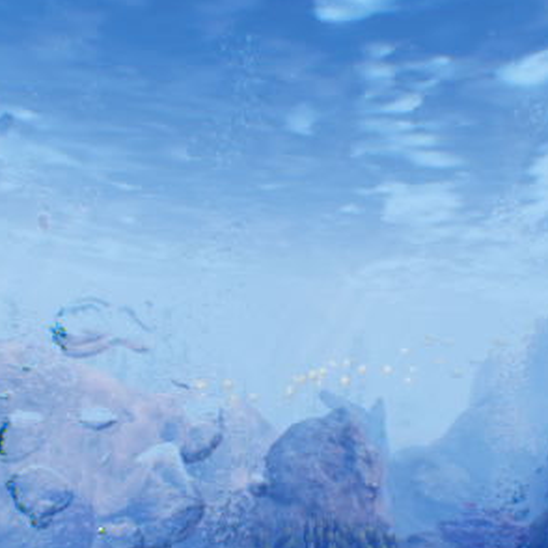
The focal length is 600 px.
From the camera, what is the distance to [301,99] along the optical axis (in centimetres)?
1750

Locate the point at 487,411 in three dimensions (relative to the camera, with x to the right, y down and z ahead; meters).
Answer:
(8.19, 5.27, 21.82)

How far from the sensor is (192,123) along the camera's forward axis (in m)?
19.9

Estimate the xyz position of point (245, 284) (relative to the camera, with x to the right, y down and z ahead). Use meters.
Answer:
(-2.66, 1.43, 59.11)

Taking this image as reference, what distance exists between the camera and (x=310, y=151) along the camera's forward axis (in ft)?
70.3

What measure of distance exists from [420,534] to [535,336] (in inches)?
759

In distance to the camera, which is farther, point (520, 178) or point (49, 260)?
point (49, 260)

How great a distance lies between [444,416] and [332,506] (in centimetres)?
6285

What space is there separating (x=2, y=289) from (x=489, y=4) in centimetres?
8145

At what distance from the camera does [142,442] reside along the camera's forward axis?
16.1 m

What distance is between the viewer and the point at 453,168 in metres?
21.9

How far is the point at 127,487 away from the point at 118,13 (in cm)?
1075

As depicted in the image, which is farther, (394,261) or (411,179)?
(394,261)

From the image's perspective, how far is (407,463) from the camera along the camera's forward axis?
20.5m

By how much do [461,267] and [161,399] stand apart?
2850 centimetres

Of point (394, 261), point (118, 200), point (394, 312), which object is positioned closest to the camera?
point (118, 200)

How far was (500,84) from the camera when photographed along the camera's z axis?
51.4 ft

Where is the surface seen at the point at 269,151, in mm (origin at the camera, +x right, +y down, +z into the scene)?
(-84, -3946, 21762)

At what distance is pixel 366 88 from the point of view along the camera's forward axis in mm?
16508

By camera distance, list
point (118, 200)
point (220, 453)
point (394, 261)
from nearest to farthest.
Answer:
point (220, 453) → point (118, 200) → point (394, 261)

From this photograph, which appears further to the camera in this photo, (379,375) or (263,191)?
(379,375)

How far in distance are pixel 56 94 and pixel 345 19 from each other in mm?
9051

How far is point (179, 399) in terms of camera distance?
18982 millimetres
